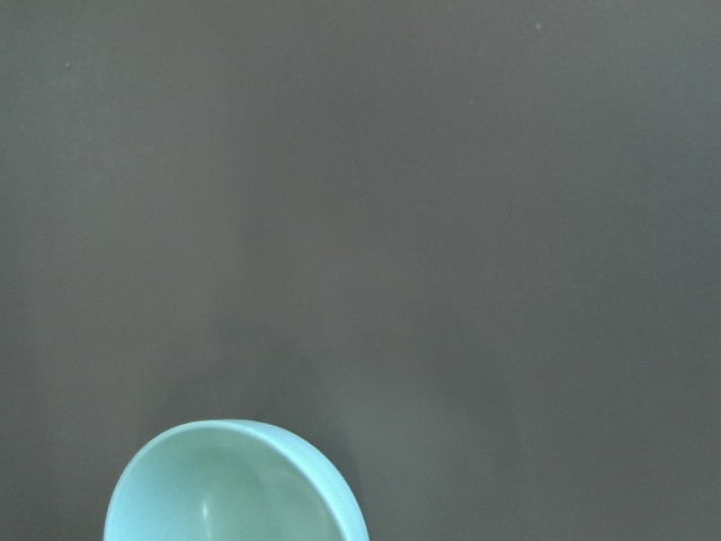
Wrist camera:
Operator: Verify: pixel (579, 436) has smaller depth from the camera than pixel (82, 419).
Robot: yes
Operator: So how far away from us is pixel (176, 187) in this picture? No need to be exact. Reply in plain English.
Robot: Roughly 31 centimeters from the viewpoint.
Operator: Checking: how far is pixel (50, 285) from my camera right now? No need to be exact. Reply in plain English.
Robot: The camera is 34 centimeters from pixel (50, 285).
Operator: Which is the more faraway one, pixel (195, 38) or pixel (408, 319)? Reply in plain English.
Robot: Pixel (195, 38) is the farther one.
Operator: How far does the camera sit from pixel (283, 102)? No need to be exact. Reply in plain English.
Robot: The camera is 28 centimeters from pixel (283, 102).
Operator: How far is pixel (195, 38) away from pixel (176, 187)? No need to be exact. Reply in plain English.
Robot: Straight line: 9 centimeters.
